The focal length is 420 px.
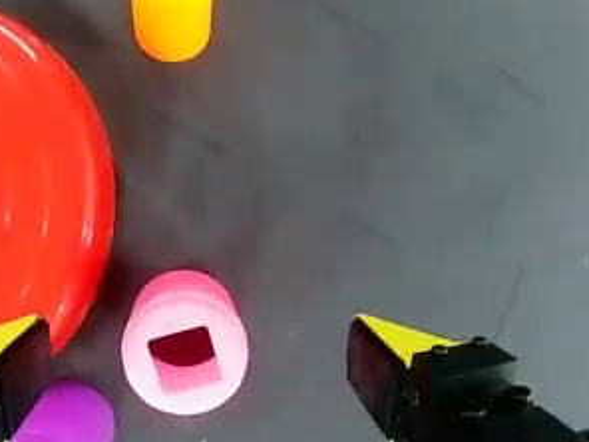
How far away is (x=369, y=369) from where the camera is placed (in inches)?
4.25

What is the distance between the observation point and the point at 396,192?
18.1cm

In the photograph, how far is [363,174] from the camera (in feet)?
0.581

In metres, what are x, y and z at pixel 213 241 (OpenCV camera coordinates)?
(-0.031, 0.008, 0.161)

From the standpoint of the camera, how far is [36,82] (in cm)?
12.2

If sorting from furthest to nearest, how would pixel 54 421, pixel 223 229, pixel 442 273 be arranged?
1. pixel 442 273
2. pixel 223 229
3. pixel 54 421

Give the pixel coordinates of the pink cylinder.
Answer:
(186,345)

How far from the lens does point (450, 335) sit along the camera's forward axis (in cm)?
18.7

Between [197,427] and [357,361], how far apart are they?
8.3cm

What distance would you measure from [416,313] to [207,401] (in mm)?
109

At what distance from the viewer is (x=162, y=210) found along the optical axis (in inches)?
6.13

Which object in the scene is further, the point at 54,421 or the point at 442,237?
the point at 442,237

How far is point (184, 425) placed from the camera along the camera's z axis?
0.155 m

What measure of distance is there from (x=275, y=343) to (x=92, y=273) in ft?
0.251

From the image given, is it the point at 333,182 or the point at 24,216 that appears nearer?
the point at 24,216

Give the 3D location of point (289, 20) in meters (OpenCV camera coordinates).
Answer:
(0.000, -0.087, 0.171)

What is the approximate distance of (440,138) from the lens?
0.188 meters

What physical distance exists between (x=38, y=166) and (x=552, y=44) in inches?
11.28
